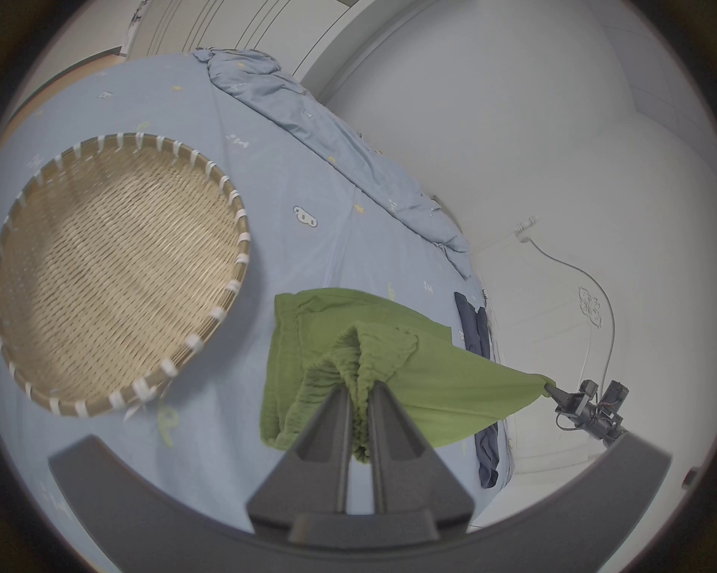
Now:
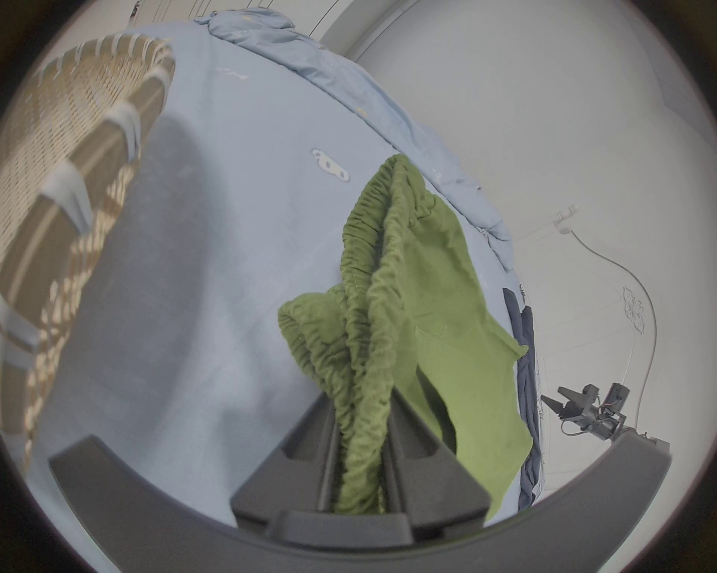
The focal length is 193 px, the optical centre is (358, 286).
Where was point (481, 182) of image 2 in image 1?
[450, 198]
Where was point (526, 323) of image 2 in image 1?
[480, 321]
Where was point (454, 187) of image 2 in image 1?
[408, 213]
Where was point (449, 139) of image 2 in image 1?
[419, 161]
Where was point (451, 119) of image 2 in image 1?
[421, 143]
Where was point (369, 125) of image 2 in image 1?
[337, 170]
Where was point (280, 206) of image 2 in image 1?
[278, 248]
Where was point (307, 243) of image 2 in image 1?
[292, 267]
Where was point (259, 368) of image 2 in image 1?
[272, 320]
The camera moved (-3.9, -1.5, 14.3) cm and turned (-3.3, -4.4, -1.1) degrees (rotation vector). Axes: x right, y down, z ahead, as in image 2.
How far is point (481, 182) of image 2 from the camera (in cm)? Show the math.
Match in image 1: (450, 198)
Lens distortion: too large to triangulate
Depth ≈ 125.9 cm
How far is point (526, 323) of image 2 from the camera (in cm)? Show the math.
Match in image 1: (480, 321)
Lens distortion: too large to triangulate
Depth ≈ 56.8 cm
